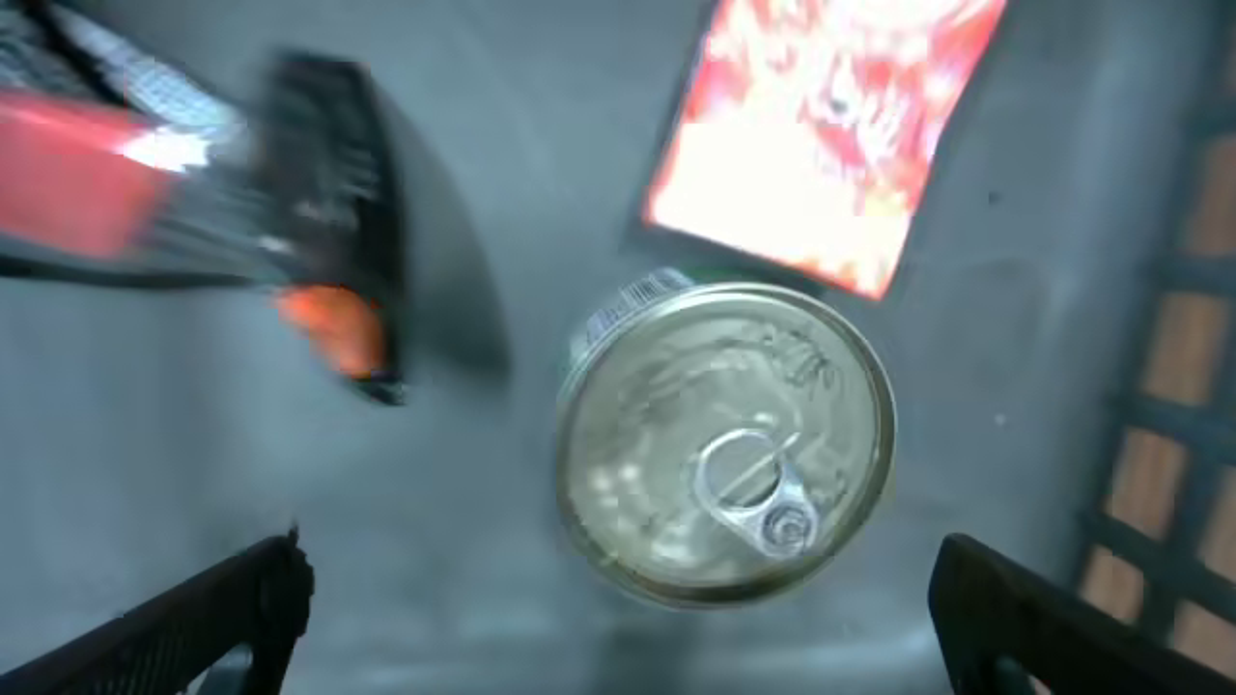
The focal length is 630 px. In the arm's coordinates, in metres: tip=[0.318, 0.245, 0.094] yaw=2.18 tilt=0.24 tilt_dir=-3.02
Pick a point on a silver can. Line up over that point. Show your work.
Silver can: pixel (725, 444)
Going straight down, the gripper lands at: (593, 460)
Error right in the image ≈ 0.029 m
Error up in the image ≈ 0.003 m
Image right, in the arm's axes = (cos(yaw), sin(yaw)) = (cos(2.18), sin(2.18)) = (-0.572, 0.820)
Image up, in the arm's axes = (-sin(yaw), cos(yaw)) = (-0.820, -0.572)
Move = error right · image right + error up · image up = 0.029 · (-0.572, 0.820) + 0.003 · (-0.820, -0.572) = (-0.019, 0.022) m
New position = tip + move = (0.318, 0.245) + (-0.019, 0.022) = (0.299, 0.267) m
Length of the move = √((-0.019)² + 0.022²) = 0.029 m
Lined up already (within 0.02 m)? 0.029 ≥ 0.02, so no
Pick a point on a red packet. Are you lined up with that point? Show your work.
Red packet: pixel (821, 126)
Going straight down, the gripper lands at: (593, 460)
Error right in the image ≈ 0.044 m
Error up in the image ≈ 0.070 m
Image right, in the arm's axes = (cos(yaw), sin(yaw)) = (cos(2.18), sin(2.18)) = (-0.572, 0.820)
Image up, in the arm's axes = (-sin(yaw), cos(yaw)) = (-0.820, -0.572)
Move = error right · image right + error up · image up = 0.044 · (-0.572, 0.820) + 0.070 · (-0.820, -0.572) = (-0.083, -0.004) m
New position = tip + move = (0.318, 0.245) + (-0.083, -0.004) = (0.235, 0.241) m
Length of the move = √((-0.083)² + (-0.004)²) = 0.083 m
Lined up (within 0.02 m)? 0.083 ≥ 0.02, so no
